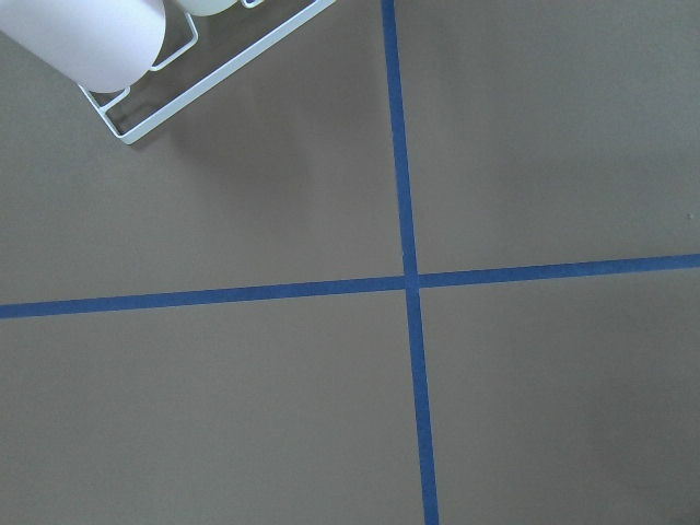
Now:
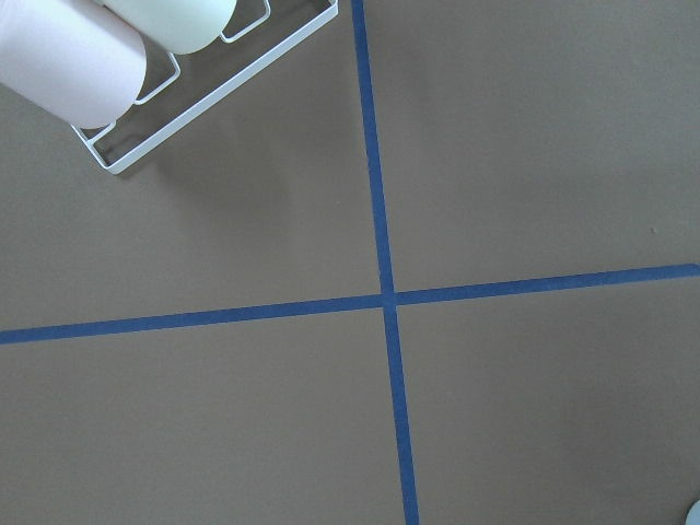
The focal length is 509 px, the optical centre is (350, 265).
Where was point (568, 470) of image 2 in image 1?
[593, 462]
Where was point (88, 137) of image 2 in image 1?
[100, 103]
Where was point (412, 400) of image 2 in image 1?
[434, 386]
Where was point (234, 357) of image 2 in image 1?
[250, 337]
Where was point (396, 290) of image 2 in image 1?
[419, 272]
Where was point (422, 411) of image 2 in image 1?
[444, 398]
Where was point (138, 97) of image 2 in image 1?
[154, 63]
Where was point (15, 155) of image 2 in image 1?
[24, 122]
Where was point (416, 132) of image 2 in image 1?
[444, 107]
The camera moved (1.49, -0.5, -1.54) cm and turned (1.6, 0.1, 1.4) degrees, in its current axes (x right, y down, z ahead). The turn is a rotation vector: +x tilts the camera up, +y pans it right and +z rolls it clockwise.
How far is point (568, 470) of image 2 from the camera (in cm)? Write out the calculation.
Same point in image 1: (593, 462)
Lens distortion: small
With the camera's turn undone = (593, 462) rotated by (-1.6, -0.1, -1.4) degrees = (600, 472)
Shift in x = 600 - 568 = 32 px
Pixels from centre = 600 - 350 = 250 px
Depth = (focal length * move right - pixels from centre * move ahead) / shift = (509 * 1.49 - 250 * (-1.54)) / 32 = (758.41 - (-385)) / 32 = 1143.41 / 32 = 35.7 cm
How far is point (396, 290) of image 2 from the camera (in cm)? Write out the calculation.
Same point in image 1: (419, 272)
Lens distortion: small
With the camera's turn undone = (419, 272) rotated by (-1.6, -0.1, -1.4) degrees = (418, 285)
Shift in x = 418 - 396 = 22 px
Pixels from centre = 418 - 350 = 68 px
Depth = (focal length * move right - pixels from centre * move ahead) / shift = (509 * 1.49 - 68 * (-1.54)) / 22 = (758.41 - (-104.72)) / 22 = 863.13 / 22 = 39.2 cm
